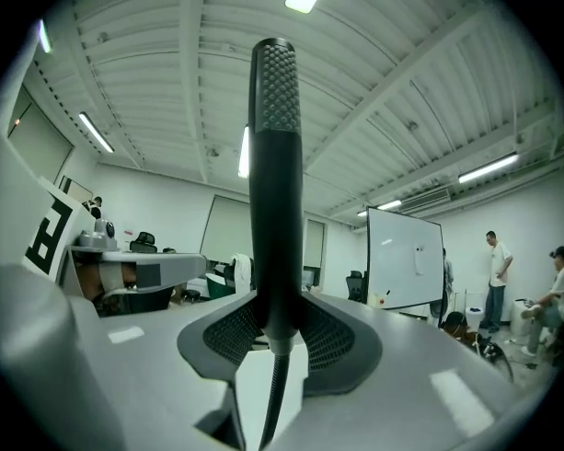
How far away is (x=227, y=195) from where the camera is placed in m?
3.390

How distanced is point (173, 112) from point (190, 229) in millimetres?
2393

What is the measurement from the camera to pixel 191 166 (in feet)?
8.728

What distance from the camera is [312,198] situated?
3.473 m

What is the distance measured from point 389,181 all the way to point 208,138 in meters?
3.397

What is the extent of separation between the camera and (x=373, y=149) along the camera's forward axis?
1.702m

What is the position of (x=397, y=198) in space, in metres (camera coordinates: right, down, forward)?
(2.717, -0.635, 2.674)

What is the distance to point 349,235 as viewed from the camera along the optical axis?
14.099 ft

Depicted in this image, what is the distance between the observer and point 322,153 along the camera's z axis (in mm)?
1790

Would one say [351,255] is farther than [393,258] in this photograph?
Yes

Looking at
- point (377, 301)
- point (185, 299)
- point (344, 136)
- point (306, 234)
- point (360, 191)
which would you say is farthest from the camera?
point (306, 234)

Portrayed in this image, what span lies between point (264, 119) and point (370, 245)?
1230 millimetres

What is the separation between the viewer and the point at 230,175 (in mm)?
2931

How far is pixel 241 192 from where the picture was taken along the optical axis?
10.972 feet

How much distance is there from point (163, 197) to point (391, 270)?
4.376m

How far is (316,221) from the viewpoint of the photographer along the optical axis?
416.0 cm

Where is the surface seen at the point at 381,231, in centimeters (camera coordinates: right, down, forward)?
(86.3, 5.3, 105.8)

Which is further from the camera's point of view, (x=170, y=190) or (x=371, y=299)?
(x=170, y=190)

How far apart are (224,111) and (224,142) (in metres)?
0.590

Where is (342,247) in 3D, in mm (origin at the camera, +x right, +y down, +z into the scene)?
(1893, 677, 4108)

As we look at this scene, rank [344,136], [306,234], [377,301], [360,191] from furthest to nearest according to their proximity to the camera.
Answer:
[306,234] → [360,191] → [344,136] → [377,301]

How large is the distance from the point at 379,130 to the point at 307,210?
8.613 ft
